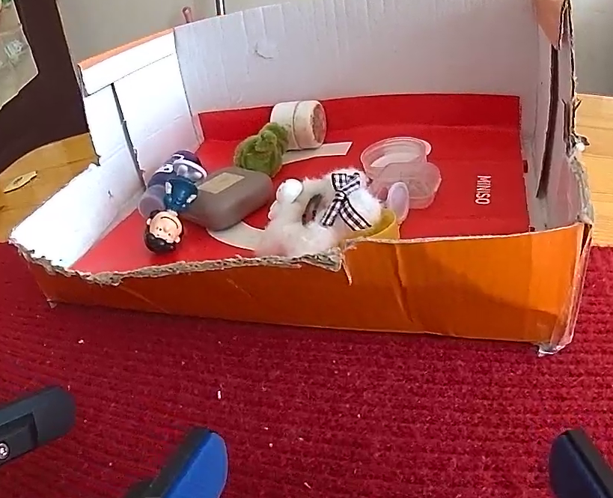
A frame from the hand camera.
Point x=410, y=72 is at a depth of 305 mm.
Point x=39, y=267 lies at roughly 205 mm from the camera.
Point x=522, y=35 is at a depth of 258 mm.
